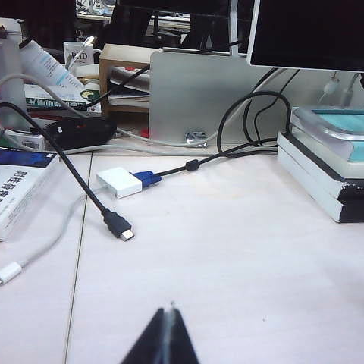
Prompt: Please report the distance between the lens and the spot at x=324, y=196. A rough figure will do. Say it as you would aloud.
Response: forty-seven centimetres

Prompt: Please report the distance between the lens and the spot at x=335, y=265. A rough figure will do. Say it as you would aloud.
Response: thirty-seven centimetres

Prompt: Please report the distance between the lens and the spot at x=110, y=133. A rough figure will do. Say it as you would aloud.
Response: sixty centimetres

